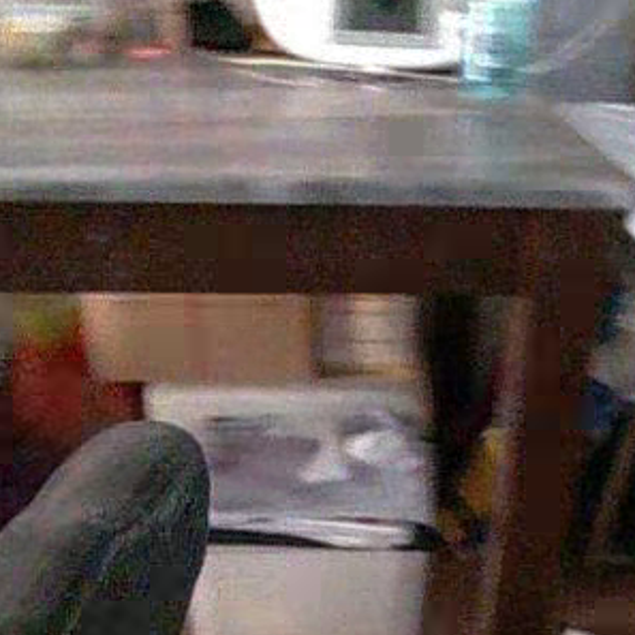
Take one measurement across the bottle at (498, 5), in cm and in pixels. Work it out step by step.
Real size ≈ 6.5 cm
Edge pixels: (470, 4), (536, 8)
Size in the image = √((536 - 470)² + (8 - 4)²) = 66 px
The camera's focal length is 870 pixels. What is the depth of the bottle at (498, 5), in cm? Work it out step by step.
Distance from the camera = focal length × real size / size in the image = 870 × 6.5 / 66 = 85.7 cm
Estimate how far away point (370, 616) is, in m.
1.111
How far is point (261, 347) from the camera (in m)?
1.168
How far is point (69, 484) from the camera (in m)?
0.084
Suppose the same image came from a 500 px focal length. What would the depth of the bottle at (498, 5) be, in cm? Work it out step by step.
Distance from the camera = focal length × real size / size in the image = 500 × 6.5 / 66 = 49.2 cm
